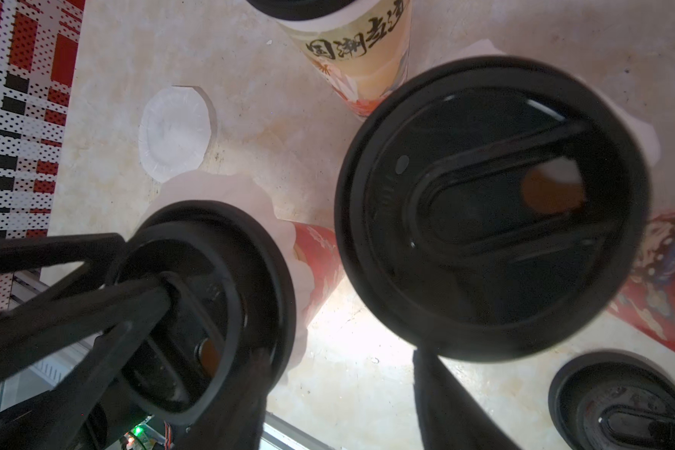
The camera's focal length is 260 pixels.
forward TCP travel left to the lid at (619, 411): 57 millimeters.
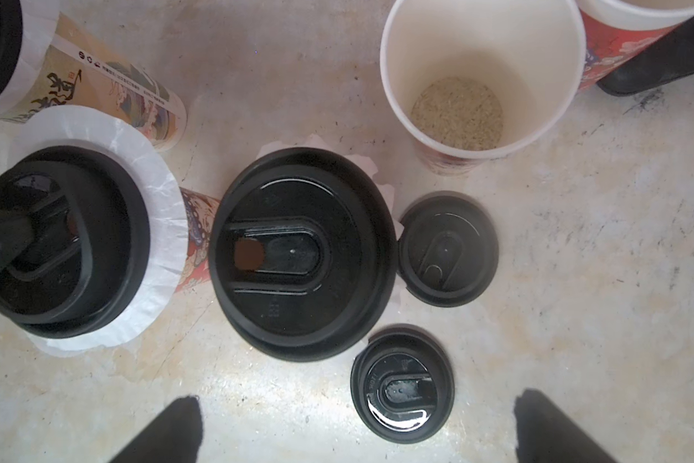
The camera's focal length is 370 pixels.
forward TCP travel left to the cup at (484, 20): 157 millimeters.
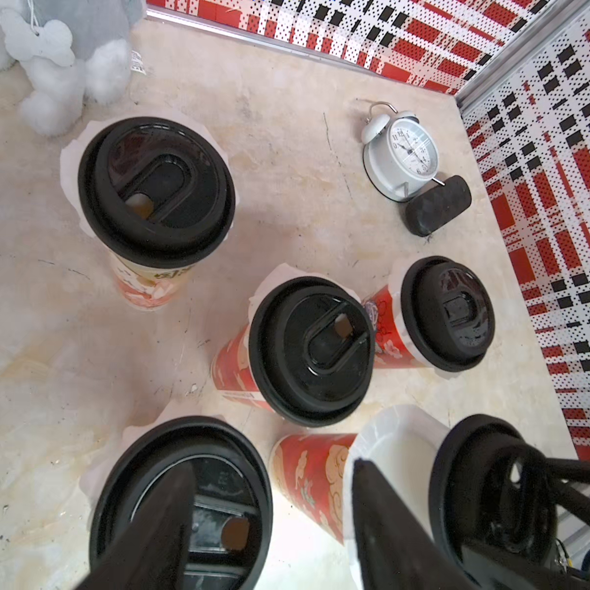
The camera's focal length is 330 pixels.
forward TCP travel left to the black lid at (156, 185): 131 millimeters.
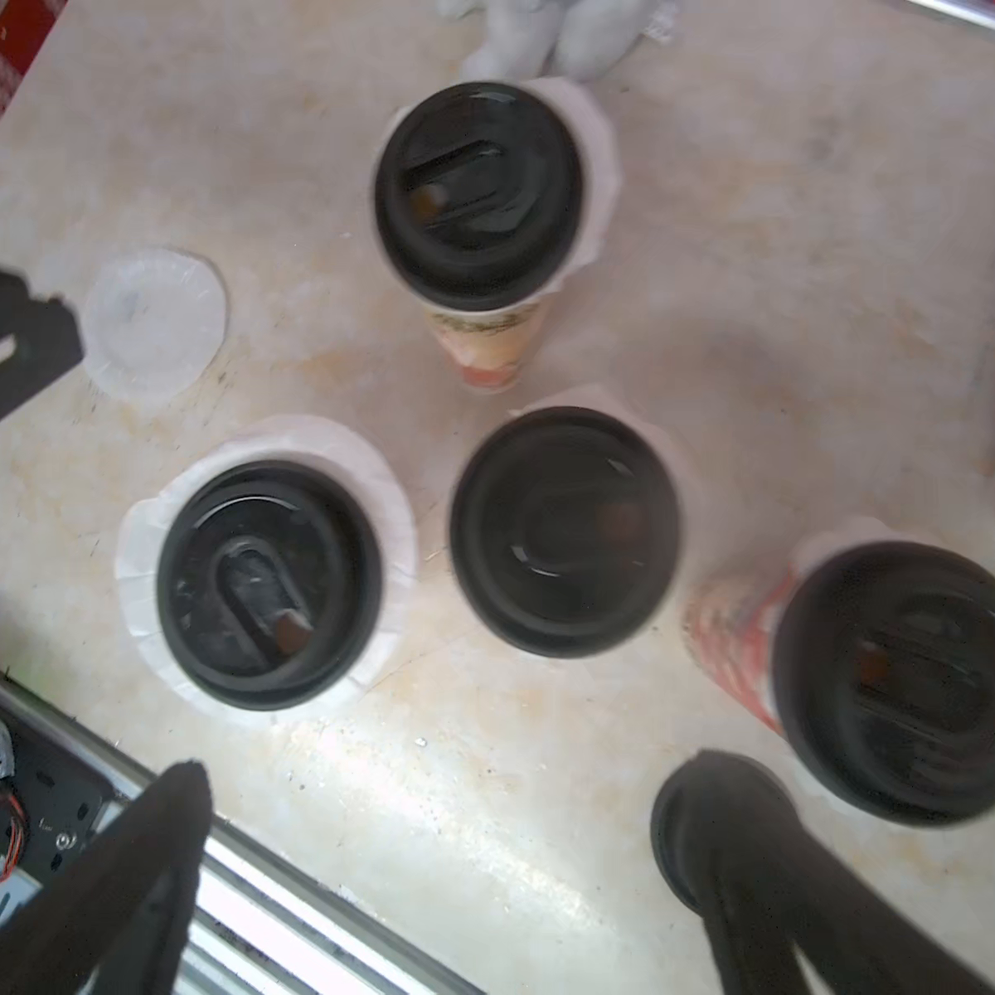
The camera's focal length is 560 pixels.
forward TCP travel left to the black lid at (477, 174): 188 millimeters.
